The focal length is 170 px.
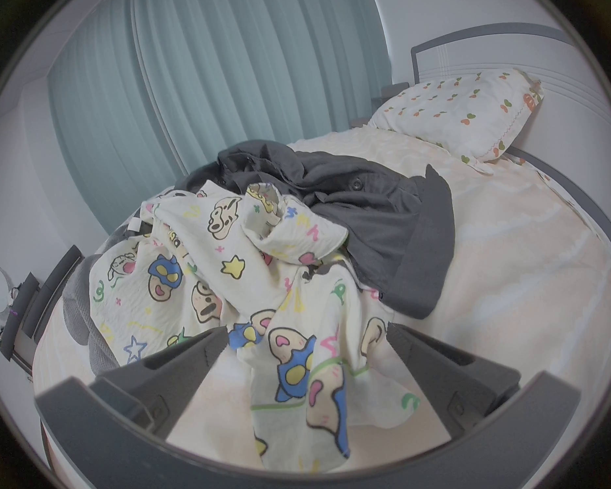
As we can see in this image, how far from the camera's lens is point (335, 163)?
0.172 metres

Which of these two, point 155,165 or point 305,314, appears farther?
point 155,165

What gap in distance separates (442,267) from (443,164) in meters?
0.298

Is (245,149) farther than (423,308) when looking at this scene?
Yes

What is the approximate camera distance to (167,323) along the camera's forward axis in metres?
0.122

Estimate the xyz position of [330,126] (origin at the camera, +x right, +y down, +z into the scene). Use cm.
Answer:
(17.9, -83.9, 105.5)

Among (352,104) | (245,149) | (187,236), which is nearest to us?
(187,236)

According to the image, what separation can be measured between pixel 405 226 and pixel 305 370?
0.405ft

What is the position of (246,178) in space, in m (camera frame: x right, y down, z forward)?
(-0.078, -0.087, 0.209)

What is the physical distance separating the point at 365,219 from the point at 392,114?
0.686 m

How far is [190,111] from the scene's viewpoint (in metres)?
0.855

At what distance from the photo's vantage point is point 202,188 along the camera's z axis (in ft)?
0.639

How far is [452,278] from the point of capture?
10.9cm

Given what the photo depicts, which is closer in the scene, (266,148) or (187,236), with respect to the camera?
(187,236)

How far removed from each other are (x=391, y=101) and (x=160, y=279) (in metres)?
0.964

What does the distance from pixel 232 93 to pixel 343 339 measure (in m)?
1.390

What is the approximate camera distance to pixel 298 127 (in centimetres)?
103.4

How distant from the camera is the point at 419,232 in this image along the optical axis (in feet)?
0.358

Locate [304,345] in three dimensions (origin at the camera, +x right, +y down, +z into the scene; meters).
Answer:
(-0.001, 0.066, 0.101)

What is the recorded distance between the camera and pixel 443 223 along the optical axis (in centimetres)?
10.8

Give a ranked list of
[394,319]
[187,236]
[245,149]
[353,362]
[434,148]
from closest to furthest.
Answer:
[353,362] → [394,319] → [187,236] → [245,149] → [434,148]

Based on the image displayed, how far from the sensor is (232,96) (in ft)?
2.780

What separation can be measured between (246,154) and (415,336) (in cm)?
24.0
